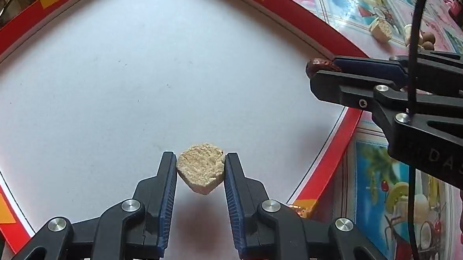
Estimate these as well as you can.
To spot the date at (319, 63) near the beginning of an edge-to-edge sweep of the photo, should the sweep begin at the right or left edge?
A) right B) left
A
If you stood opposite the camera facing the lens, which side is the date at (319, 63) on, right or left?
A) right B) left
B
